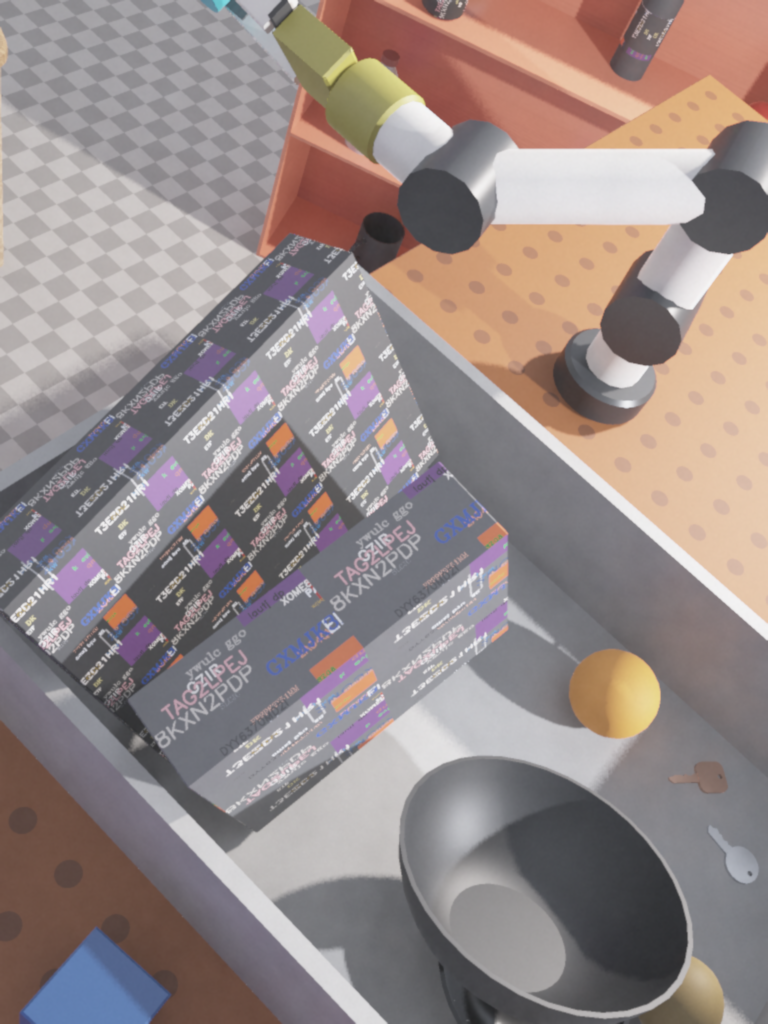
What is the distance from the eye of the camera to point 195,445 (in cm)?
59.6

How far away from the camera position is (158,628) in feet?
2.06

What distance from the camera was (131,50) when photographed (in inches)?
94.98

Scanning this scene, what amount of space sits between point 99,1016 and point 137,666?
18.8cm

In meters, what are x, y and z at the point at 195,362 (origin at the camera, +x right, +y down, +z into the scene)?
(-0.108, -0.086, 0.614)

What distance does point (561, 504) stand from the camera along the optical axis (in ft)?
2.69

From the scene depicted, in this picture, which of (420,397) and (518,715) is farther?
(420,397)

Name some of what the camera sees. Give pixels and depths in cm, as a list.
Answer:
- box (214, 477): 61.6 cm

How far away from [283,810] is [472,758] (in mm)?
128

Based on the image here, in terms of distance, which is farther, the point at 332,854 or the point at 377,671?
the point at 332,854

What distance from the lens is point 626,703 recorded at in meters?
0.76

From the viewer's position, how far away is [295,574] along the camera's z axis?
588 mm

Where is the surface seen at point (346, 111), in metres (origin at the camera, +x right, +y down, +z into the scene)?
(-0.029, -0.306, 0.818)

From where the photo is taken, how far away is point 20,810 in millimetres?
672

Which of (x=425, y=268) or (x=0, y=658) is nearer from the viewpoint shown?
(x=0, y=658)

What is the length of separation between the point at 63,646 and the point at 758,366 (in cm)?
79.0

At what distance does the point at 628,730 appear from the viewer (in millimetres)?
774

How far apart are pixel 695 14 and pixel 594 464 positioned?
1.15 m
